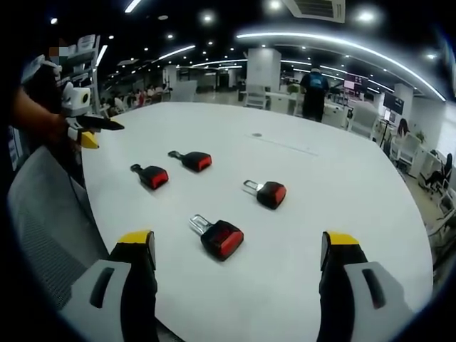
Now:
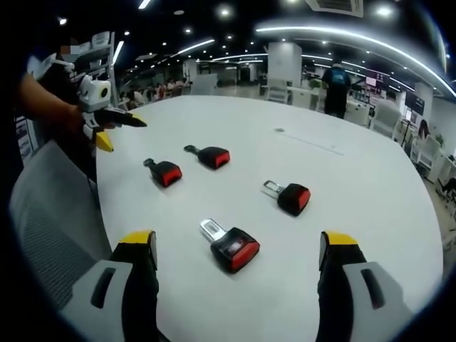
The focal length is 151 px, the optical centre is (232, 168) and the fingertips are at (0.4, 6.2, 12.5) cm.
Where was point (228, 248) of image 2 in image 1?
[217, 237]
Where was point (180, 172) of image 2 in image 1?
[167, 175]
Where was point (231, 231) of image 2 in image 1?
[217, 224]
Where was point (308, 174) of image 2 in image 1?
[286, 174]
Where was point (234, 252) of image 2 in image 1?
[221, 240]
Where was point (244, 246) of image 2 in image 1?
[230, 234]
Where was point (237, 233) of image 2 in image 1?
[223, 224]
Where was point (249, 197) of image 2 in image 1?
[231, 195]
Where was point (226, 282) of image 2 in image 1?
[216, 269]
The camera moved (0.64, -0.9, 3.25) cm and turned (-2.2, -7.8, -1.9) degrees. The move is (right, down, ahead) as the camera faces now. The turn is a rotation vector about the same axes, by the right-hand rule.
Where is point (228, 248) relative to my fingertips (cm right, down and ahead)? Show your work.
In image 1: (217, 237)
Lens distortion: too large to triangulate
Depth by eye ≈ 16.2 cm
Right of the camera ≈ -0.5 cm
Down from the camera ≈ 9.5 cm
From the fingertips = (right, down, depth) - fingertips = (-0.5, 9.5, 16.2) - (0.4, 6.2, 12.5) = (-0.9, 3.3, 3.7) cm
Would the fingertips close on that exact spot? no
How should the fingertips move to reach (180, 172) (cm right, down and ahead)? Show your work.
In image 1: (167, 175)
Lens distortion: too large to triangulate
Depth by eye ≈ 31.6 cm
Right of the camera ≈ -11.4 cm
Down from the camera ≈ 0.8 cm
From the fingertips = (right, down, depth) - fingertips = (-11.4, 0.8, 31.6) - (0.4, 6.2, 12.5) = (-11.8, -5.4, 19.1) cm
Would the fingertips close on that exact spot? no
